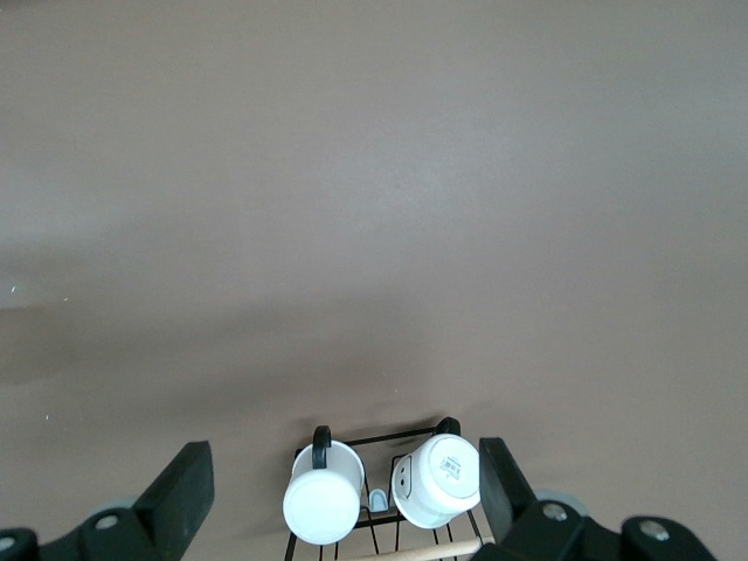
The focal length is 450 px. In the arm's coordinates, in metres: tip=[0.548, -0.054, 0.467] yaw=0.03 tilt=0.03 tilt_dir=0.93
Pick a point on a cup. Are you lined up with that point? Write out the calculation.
Cup: pixel (435, 479)
Going straight down, the gripper lands at: (360, 293)
Error right in the image ≈ 0.084 m
Error up in the image ≈ -0.199 m
Image right, in the arm's axes = (cos(yaw), sin(yaw)) = (cos(0.03), sin(0.03)) = (1.000, 0.030)
Image up, in the arm's axes = (-sin(yaw), cos(yaw)) = (-0.030, 1.000)
Move = error right · image right + error up · image up = 0.084 · (1.000, 0.030) + (-0.199) · (-0.030, 1.000) = (0.090, -0.196) m
Target = tip + move = (0.548, -0.054) + (0.090, -0.196) = (0.638, -0.250) m
Distance to move = √(0.090² + (-0.196)²) = 0.216 m
Lined up (within 0.02 m)? 0.216 ≥ 0.02, so no
